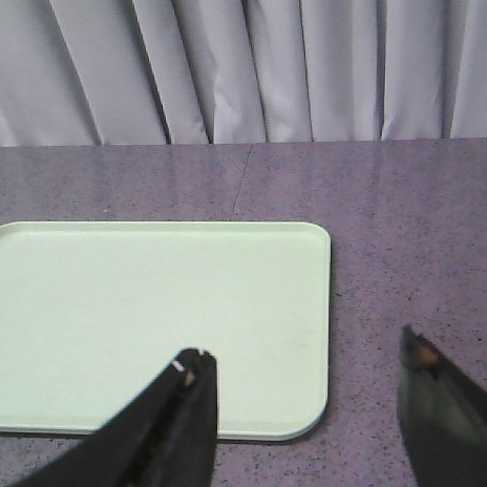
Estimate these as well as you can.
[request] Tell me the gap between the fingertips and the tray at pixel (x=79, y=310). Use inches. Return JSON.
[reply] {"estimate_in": 16}
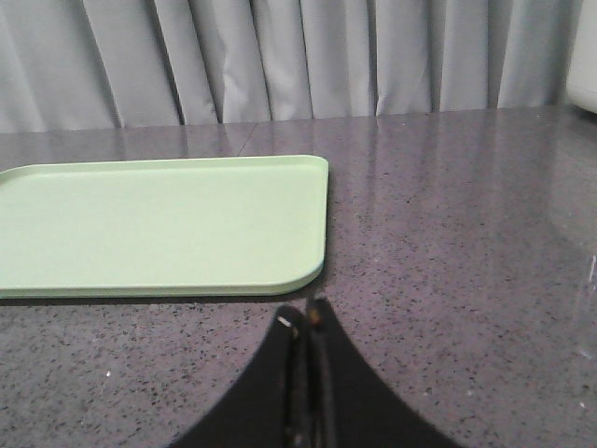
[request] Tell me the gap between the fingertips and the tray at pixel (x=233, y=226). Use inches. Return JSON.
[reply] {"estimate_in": 11}
